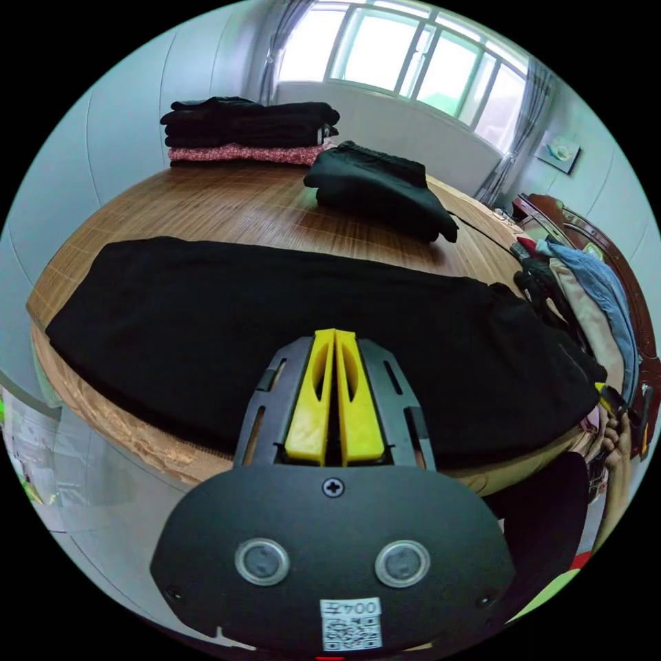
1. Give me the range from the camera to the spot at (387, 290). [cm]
33.8 centimetres
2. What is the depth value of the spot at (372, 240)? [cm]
46.4 centimetres
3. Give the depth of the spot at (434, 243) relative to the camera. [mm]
552 millimetres
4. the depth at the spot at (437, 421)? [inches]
9.4 inches
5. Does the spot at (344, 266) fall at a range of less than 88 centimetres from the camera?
Yes
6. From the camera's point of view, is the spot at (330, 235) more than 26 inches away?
No
